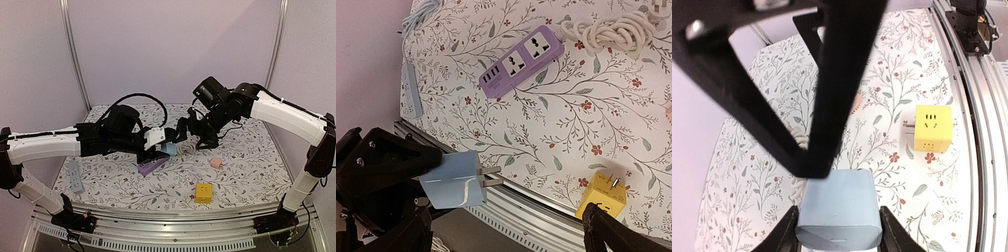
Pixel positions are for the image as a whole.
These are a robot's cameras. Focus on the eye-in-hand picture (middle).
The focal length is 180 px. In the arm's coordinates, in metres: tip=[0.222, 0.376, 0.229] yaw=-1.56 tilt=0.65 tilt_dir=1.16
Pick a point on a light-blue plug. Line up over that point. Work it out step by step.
Light-blue plug: pixel (454, 184)
Spot straight below the gripper: (583, 135)
Error right in the picture ≈ -0.040 m
Error up in the picture ≈ 0.010 m, after correcting for the viewing angle (in raw pixels, the point is below the landing spot)
Picture right, in the arm's axes = (cos(yaw), sin(yaw)) = (cos(-1.56), sin(-1.56)) = (0.011, -1.000)
Picture up, in the arm's axes = (-sin(yaw), cos(yaw)) = (1.000, 0.011)
Move = error right × picture right + error up × picture up = -0.040 × (0.011, -1.000) + 0.010 × (1.000, 0.011) = (0.010, 0.040) m
Goal = tip + move = (0.222, 0.376) + (0.010, 0.040) = (0.232, 0.416) m
Distance to move = √(0.010² + 0.040²) = 0.041 m
Lined up already (within 0.02 m)? 0.041 ≥ 0.02, so no
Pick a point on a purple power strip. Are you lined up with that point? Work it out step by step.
Purple power strip: pixel (522, 60)
Spot straight below the gripper: (583, 135)
Error right in the picture ≈ -0.091 m
Error up in the picture ≈ 0.119 m
Picture right, in the arm's axes = (cos(yaw), sin(yaw)) = (cos(-1.56), sin(-1.56)) = (0.011, -1.000)
Picture up, in the arm's axes = (-sin(yaw), cos(yaw)) = (1.000, 0.011)
Move = error right × picture right + error up × picture up = -0.091 × (0.011, -1.000) + 0.119 × (1.000, 0.011) = (0.118, 0.092) m
Goal = tip + move = (0.222, 0.376) + (0.118, 0.092) = (0.340, 0.468) m
Distance to move = √(0.118² + 0.092²) = 0.150 m
Lined up (within 0.02 m)? 0.150 ≥ 0.02, so no
